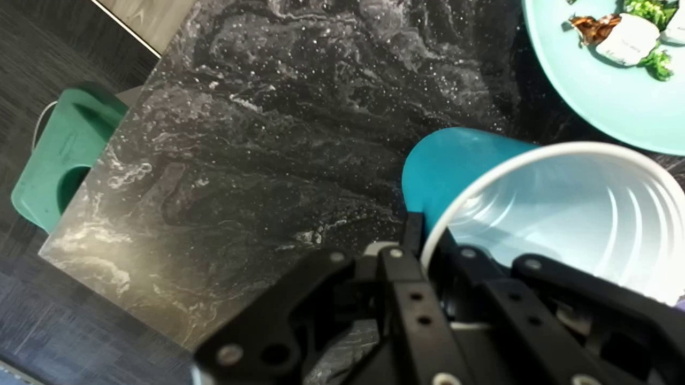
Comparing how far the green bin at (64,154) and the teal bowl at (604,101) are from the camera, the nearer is the teal bowl.
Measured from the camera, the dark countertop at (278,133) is 27 centimeters away.
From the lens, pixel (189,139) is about 28 centimeters away.
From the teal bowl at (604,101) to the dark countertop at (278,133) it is 19 centimeters.
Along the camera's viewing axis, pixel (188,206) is 31 centimeters out.
